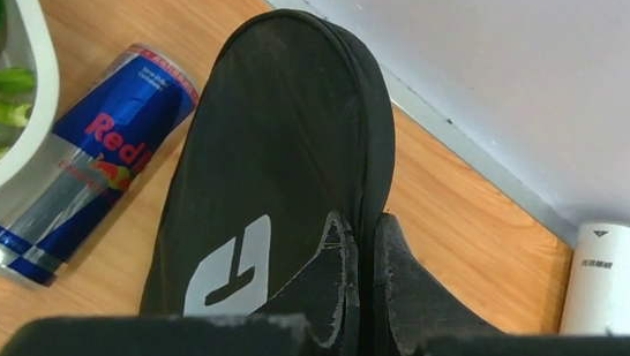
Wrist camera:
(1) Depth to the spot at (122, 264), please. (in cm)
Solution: Approx. 31.1 cm.
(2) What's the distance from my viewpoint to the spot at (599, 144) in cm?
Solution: Approx. 36.8 cm.
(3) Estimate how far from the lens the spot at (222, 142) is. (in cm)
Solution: Approx. 22.7 cm.
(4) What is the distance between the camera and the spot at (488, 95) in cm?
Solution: Approx. 38.9 cm.
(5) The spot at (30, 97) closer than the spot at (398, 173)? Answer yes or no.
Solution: Yes.
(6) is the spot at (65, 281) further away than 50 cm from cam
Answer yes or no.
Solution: No.
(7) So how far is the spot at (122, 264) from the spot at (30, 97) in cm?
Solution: Approx. 11.2 cm.
